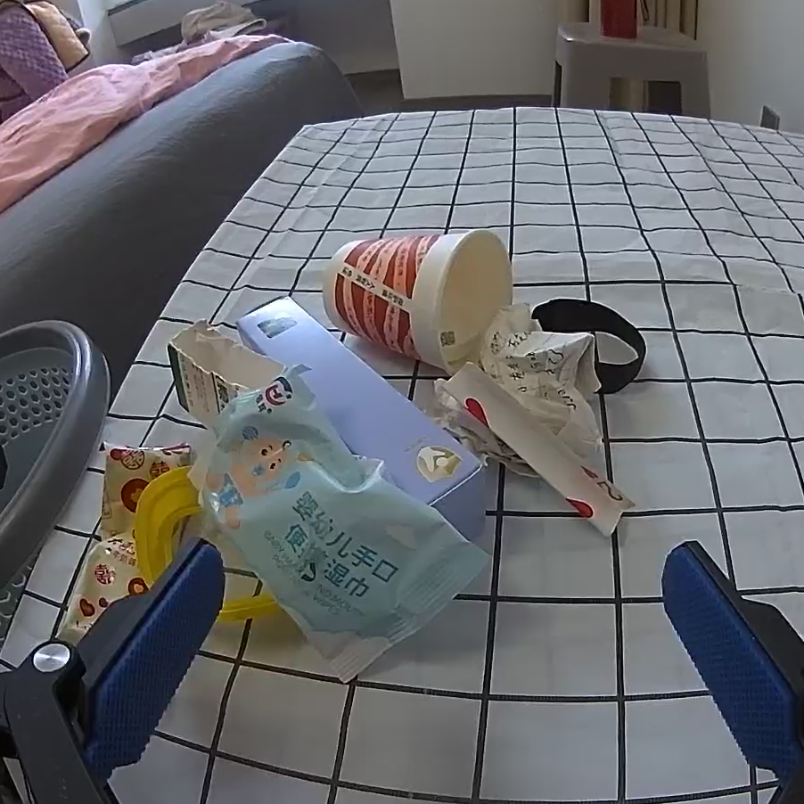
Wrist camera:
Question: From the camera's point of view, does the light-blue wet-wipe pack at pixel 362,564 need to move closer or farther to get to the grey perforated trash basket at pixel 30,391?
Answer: Farther.

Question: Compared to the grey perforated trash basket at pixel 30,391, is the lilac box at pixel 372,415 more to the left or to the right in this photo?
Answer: Right.

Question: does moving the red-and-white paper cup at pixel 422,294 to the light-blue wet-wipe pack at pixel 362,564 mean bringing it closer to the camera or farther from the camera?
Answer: Closer.

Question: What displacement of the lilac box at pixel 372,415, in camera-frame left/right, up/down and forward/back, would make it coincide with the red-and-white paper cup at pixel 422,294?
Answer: 0.017 m to the right; 0.051 m up; 0.031 m forward.

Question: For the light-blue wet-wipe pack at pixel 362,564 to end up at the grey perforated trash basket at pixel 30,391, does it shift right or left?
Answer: Left.

